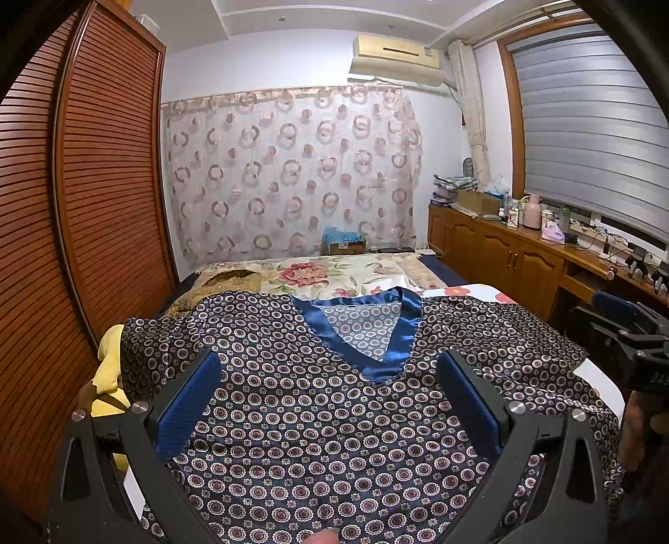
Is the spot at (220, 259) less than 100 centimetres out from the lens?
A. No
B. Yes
A
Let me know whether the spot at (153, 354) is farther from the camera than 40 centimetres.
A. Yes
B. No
B
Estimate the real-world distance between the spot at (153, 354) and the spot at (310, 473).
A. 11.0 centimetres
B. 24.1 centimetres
B
